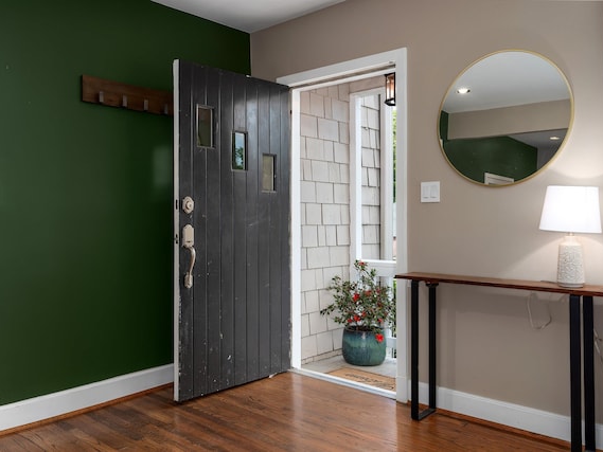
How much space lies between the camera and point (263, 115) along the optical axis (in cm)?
368

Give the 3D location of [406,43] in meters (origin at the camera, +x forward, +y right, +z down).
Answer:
(3.23, 0.64, -1.11)

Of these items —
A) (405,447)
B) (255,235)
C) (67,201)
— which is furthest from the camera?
(255,235)

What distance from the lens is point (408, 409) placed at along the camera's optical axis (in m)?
3.12

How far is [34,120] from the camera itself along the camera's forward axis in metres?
2.95

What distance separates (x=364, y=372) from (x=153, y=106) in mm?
2510

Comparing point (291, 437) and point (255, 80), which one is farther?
point (255, 80)

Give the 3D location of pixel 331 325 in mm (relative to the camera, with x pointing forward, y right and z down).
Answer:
(4601, 258, 866)

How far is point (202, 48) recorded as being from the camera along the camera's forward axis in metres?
3.80

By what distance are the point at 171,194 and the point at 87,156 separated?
60 centimetres

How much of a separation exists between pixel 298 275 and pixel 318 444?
1.52 metres

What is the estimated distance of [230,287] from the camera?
11.3 ft

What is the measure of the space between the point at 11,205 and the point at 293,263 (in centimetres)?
188

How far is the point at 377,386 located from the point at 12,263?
244 cm

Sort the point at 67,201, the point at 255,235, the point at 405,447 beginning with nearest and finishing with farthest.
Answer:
the point at 405,447
the point at 67,201
the point at 255,235

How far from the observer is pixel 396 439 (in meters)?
2.68

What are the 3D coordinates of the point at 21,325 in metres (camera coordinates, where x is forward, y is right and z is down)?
(2.90, -1.53, 0.54)

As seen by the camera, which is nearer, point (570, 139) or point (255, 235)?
point (570, 139)

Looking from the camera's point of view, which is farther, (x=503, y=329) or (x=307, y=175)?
(x=307, y=175)

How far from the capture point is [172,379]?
11.8 feet

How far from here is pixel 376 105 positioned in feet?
16.3

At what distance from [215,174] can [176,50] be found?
97 centimetres

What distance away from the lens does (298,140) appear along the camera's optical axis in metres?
4.00
